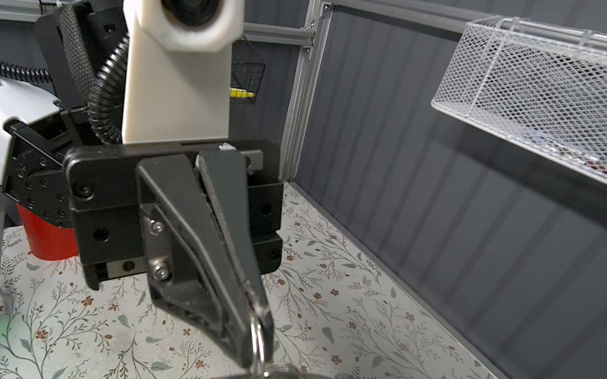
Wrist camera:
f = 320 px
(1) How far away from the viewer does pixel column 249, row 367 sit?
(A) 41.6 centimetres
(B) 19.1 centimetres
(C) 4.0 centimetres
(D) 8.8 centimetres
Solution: D
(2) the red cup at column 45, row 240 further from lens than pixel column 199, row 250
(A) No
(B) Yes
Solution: B
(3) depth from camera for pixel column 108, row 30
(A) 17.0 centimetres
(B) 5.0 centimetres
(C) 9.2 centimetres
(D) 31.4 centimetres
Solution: A
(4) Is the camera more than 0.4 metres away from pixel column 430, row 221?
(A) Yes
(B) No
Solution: A
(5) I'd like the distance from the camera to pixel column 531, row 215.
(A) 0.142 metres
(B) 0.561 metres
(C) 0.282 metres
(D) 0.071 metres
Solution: B
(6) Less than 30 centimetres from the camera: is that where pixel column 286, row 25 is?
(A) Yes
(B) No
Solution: B
